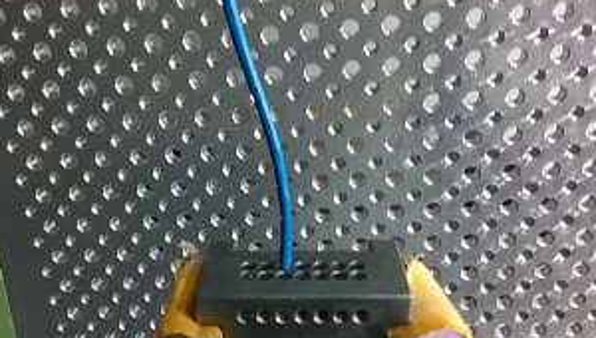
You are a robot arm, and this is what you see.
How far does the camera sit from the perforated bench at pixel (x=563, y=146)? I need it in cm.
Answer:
31.1 centimeters
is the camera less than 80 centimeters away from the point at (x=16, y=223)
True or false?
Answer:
true
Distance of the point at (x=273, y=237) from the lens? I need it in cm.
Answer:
34.2 centimeters
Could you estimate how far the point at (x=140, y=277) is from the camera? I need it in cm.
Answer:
35.8 centimeters
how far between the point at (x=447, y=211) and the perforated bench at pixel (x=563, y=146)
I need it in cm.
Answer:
6.7 centimeters
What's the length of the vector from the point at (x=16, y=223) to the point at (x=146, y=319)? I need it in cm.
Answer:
9.5 centimeters
